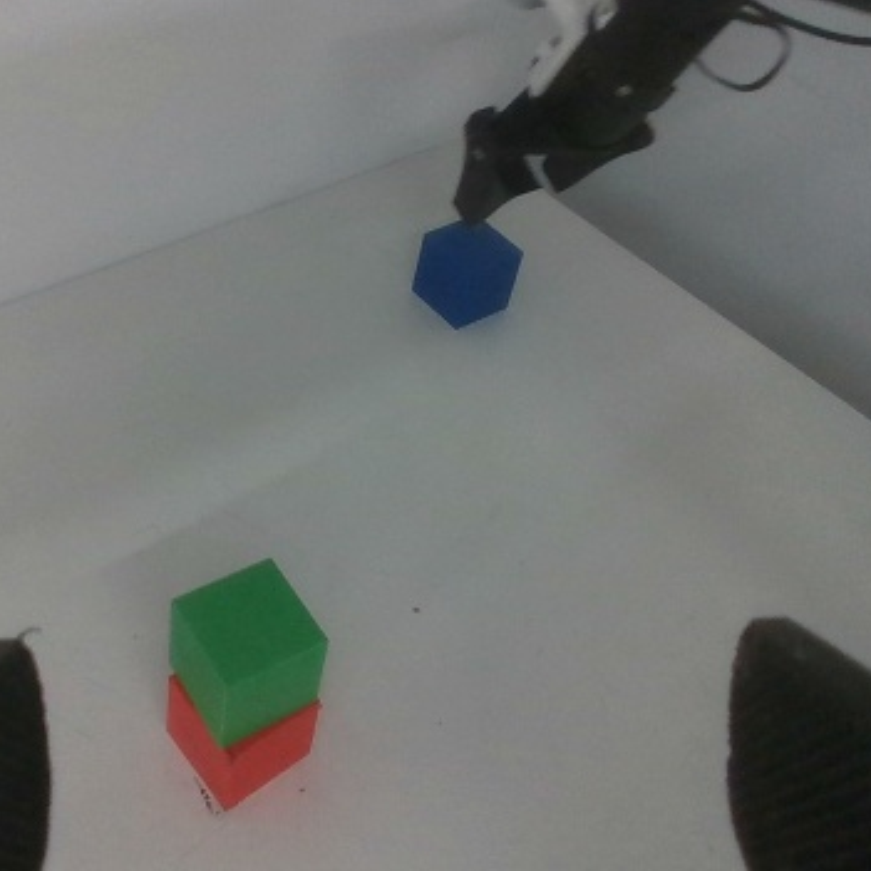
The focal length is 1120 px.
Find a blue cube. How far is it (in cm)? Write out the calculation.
Pixel: (467, 264)
Edge pixels: (420, 261), (512, 288)
Size in pixels = sqrt((512 - 420)^2 + (288 - 261)^2) = 96 px
True size ≈ 6.7 cm
Distance from the camera = focal length * true size / size in pixels = 1120 * 6.7 / 96 = 78.2 cm
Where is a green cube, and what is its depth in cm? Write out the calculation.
Pixel: (246, 648)
Edge pixels: (211, 584), (285, 717)
Size in pixels = sqrt((285 - 211)^2 + (717 - 584)^2) = 152 px
True size ≈ 6.9 cm
Distance from the camera = focal length * true size / size in pixels = 1120 * 6.9 / 152 = 50.8 cm
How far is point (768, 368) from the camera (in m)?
0.807
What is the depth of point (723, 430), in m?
0.756
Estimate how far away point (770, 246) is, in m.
0.957
